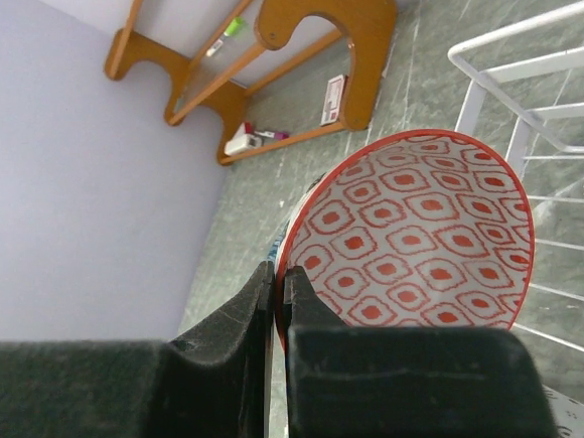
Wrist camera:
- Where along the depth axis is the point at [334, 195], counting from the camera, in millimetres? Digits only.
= 172
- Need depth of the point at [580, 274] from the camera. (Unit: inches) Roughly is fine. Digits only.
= 10
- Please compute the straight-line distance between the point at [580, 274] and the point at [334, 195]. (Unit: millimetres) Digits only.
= 189
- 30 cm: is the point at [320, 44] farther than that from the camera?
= Yep.
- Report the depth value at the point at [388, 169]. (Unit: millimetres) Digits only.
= 172
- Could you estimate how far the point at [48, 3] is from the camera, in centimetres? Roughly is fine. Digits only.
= 77
